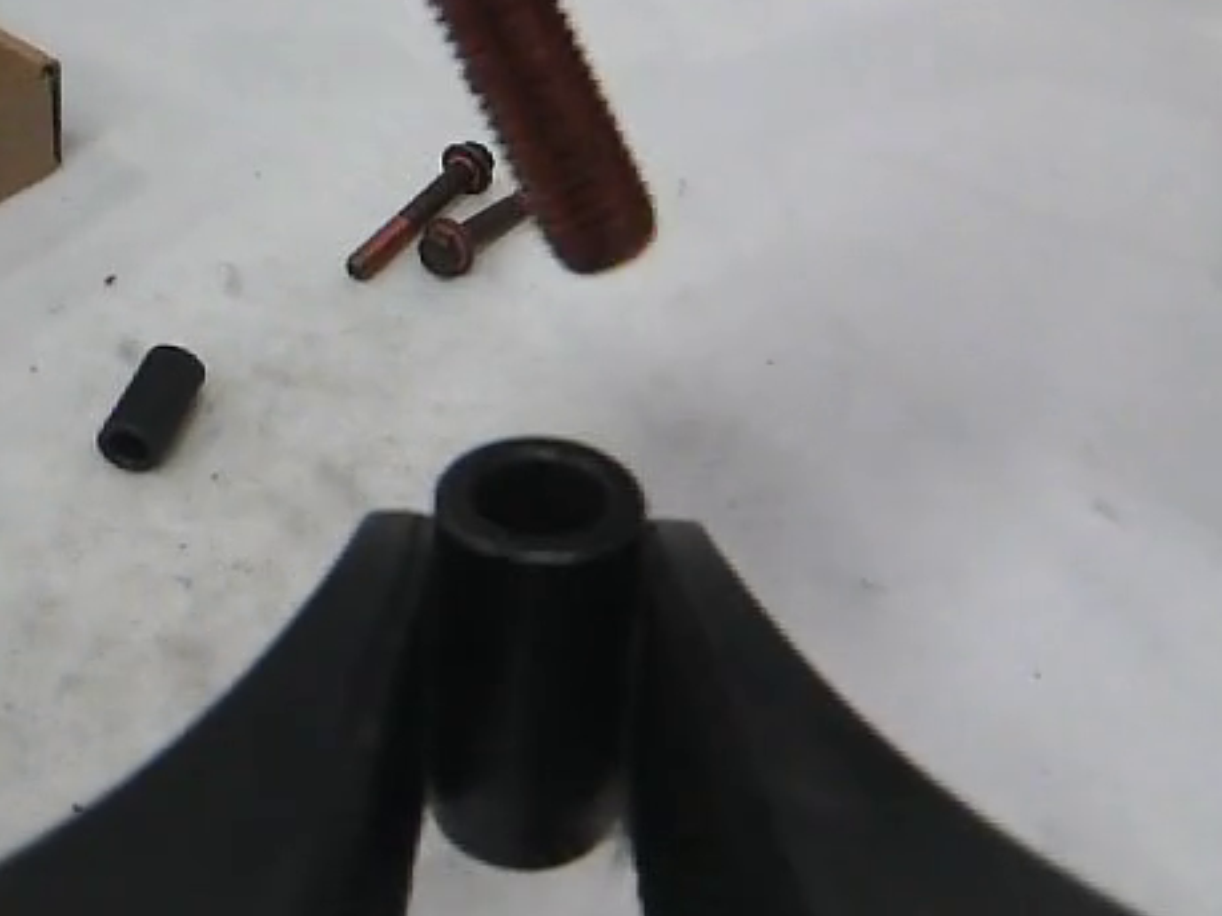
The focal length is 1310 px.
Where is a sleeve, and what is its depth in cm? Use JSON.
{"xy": [528, 683], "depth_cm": 10.3}
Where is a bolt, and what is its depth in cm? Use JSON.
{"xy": [549, 123], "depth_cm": 9.4}
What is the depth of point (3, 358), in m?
0.376
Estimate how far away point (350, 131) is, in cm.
48.9
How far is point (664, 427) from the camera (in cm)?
38.7
